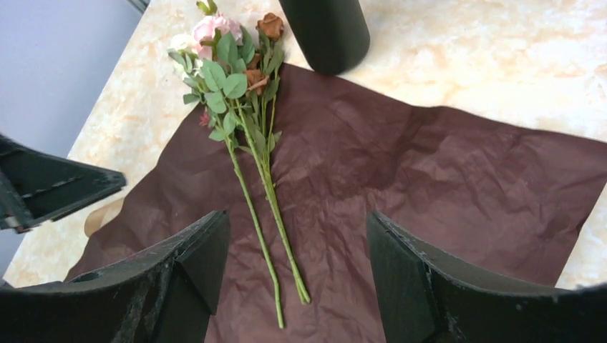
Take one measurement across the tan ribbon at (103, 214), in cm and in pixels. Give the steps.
Physical span ≈ 9.0 cm
Edges: (84, 229), (123, 199)
Apparent span = sqrt((123 - 84)^2 + (229 - 199)^2) = 49 px
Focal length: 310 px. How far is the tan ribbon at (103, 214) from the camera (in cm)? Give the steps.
Depth = focal length * physical span / apparent span = 310 * 9.0 / 49 = 56.9 cm
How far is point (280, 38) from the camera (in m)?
0.53
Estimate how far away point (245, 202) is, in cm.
44.2
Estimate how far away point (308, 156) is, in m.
0.43
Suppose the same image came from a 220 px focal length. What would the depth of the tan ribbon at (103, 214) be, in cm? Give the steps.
Depth = focal length * physical span / apparent span = 220 * 9.0 / 49 = 40.4 cm
